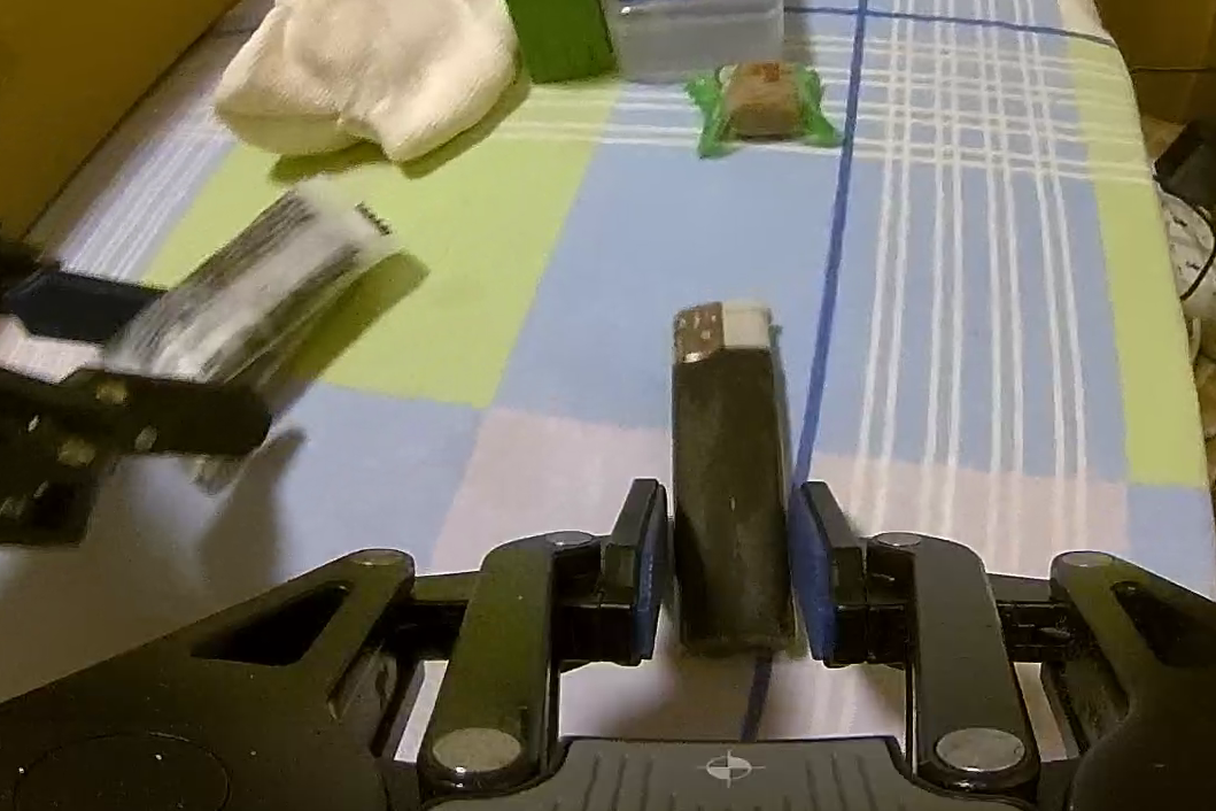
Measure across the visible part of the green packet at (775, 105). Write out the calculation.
Physical size ≈ 3.7 cm
Edges: (700, 112), (822, 102)
Size in the image = √((822 - 700)² + (112 - 102)²) = 122 px
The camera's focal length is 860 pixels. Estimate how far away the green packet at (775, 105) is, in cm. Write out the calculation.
Depth = focal length · physical size / size in the image = 860 · 3.7 / 122 = 26.1 cm
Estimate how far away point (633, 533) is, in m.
0.115
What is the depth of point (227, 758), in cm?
5.0
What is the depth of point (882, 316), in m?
0.209
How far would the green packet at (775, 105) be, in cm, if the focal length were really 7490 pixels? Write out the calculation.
Depth = focal length · physical size / size in the image = 7490 · 3.7 / 122 = 227.2 cm
